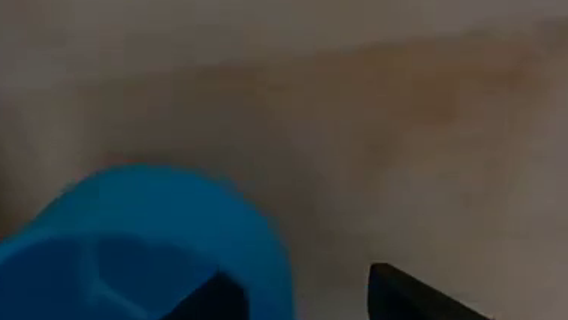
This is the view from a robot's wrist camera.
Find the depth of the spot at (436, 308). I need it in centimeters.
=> 8.0 centimeters, roughly.
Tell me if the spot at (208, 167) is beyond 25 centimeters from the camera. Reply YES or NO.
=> NO.
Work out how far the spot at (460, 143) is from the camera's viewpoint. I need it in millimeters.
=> Close to 117 millimeters.
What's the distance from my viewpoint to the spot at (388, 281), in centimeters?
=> Looks like 9.2 centimeters.
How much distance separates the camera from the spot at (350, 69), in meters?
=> Its depth is about 0.111 meters.
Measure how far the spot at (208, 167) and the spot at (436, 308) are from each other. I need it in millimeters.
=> The distance is about 66 millimeters.
